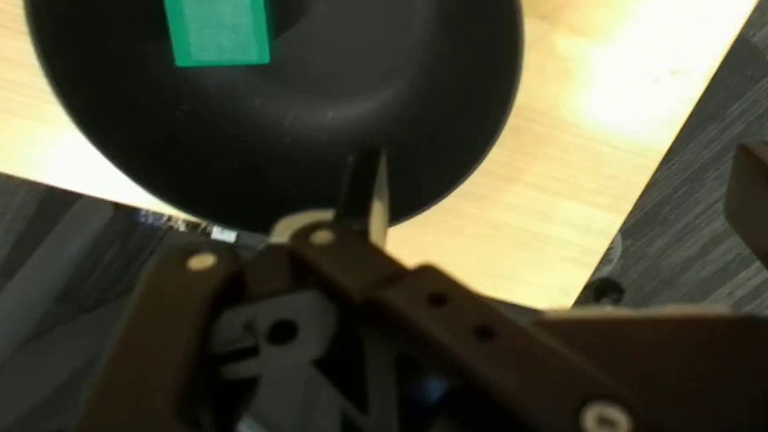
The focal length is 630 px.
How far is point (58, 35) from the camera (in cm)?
22.4
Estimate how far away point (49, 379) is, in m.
1.226
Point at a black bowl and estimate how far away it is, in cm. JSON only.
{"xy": [343, 14], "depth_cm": 28.2}
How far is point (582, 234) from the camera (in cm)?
35.4
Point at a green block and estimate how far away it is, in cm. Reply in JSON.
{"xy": [221, 14], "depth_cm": 25.0}
